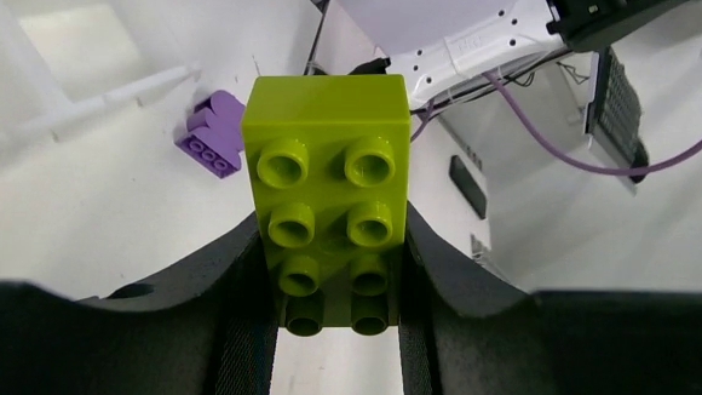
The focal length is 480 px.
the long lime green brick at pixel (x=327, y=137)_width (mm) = 32
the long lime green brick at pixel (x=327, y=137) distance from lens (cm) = 9.0
